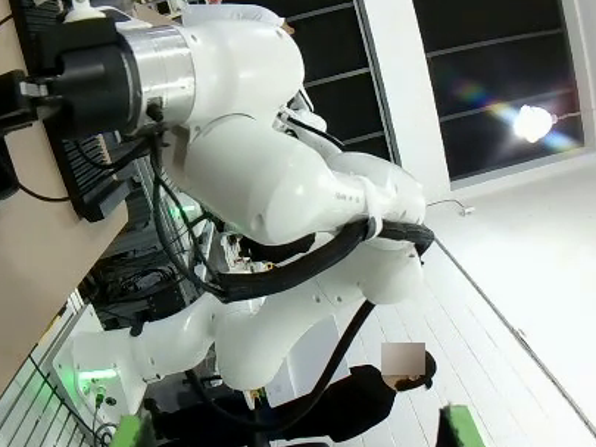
**Question:** Estimate the distance from the camera to the point at [555, 299]. Roughly is fine. Use a full sentence.
**Answer:** The estimated depth of the point at [555, 299] from the camera is 324 cm.

**Question:** When you look at this photo, can you tell me which of the two, the point at [146, 113] or the point at [543, 213], is positioned farther away from the camera that took it? Use a full sentence.
**Answer:** Comparing how far the point at [146, 113] and the point at [543, 213] are from the camera, the farther is the point at [543, 213].

**Question:** Camera-wise, the point at [426, 331] or the point at [137, 337], which is closer? Use a full sentence.
**Answer:** When the point at [426, 331] and the point at [137, 337] are compared by distance to the camera, the closer is the point at [137, 337].

**Question:** Now determine: the point at [323, 62] or the point at [470, 275], which is farther from the camera? Use a full sentence.
**Answer:** Seen from the camera, of the point at [323, 62] and the point at [470, 275] the further one is the point at [323, 62].

**Question:** Could you tell me how far apart the point at [555, 299] and the point at [323, 62] really are? Roughly is fine. Use a full sentence.
**Answer:** The point at [555, 299] and the point at [323, 62] are 309 cm apart.

